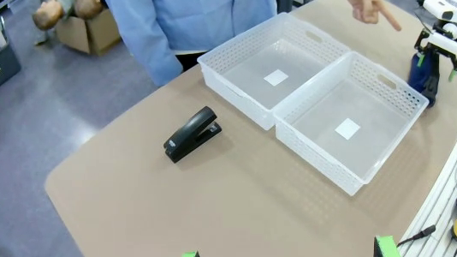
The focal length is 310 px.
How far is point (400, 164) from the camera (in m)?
0.61
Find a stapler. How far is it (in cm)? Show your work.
Position in the image: (192, 133)
Endpoints: (165, 154), (216, 116)
Apparent size = sqrt((216 - 165)^2 + (154 - 116)^2) = 64 px
Physical size ≈ 11.9 cm
Depth = focal length * physical size / apparent size = 310 * 11.9 / 64 = 57.6 cm
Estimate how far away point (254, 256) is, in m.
0.50
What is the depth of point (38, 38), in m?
2.20
